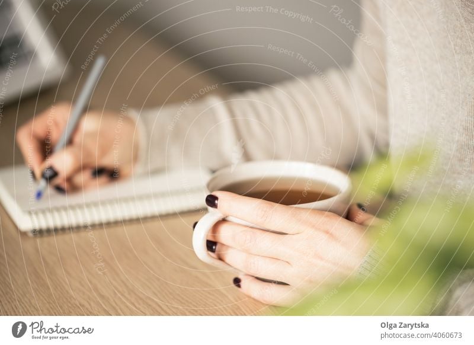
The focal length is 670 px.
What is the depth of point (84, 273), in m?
0.49
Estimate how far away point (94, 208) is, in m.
0.54
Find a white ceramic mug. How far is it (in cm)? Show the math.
Location: (271, 172)
Endpoints: (196, 224), (343, 172)
Size in pixels = sqrt((343 - 196)^2 + (224 - 172)^2) = 156 px
True size: about 11.1 cm
Distance from the camera = focal length * true size / size in pixels = 670 * 11.1 / 156 = 47.7 cm
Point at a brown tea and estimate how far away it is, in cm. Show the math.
Location: (283, 190)
Endpoints: (221, 188), (336, 192)
Size in pixels = sqrt((336 - 221)^2 + (192 - 188)^2) = 115 px
True size: about 8.2 cm
Distance from the camera = focal length * true size / size in pixels = 670 * 8.2 / 115 = 47.8 cm
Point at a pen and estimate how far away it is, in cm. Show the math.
Location: (74, 119)
Endpoints: (36, 198), (102, 55)
Size in pixels = sqrt((102 - 36)^2 + (198 - 55)^2) = 157 px
True size: about 14.4 cm
Distance from the camera = focal length * true size / size in pixels = 670 * 14.4 / 157 = 61.5 cm
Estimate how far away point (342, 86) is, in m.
0.65
